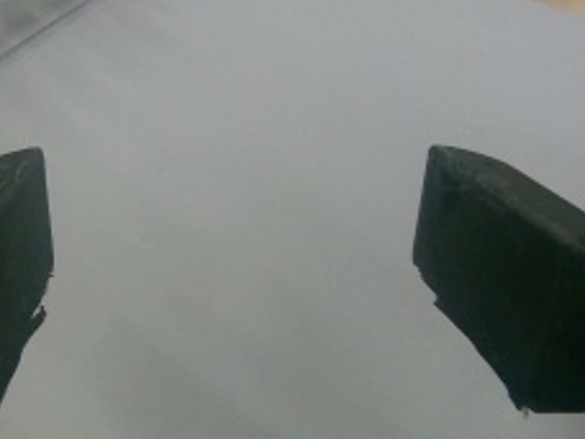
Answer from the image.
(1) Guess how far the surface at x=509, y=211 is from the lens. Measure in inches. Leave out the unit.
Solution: 3.4
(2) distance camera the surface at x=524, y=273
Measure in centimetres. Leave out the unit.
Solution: 8.6
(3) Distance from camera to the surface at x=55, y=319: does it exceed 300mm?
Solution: No.
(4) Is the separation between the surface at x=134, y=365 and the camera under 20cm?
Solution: Yes.
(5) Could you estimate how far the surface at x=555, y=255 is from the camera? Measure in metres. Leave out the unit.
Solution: 0.080
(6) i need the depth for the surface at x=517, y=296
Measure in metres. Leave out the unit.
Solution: 0.087
